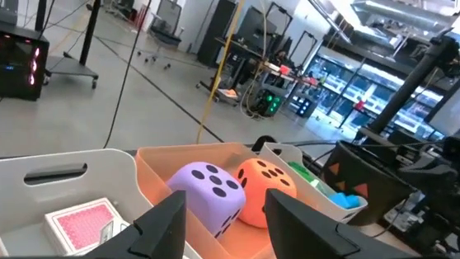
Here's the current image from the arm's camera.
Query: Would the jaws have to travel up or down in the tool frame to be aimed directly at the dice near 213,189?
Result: down
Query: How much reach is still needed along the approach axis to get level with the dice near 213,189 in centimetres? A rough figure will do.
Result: 17
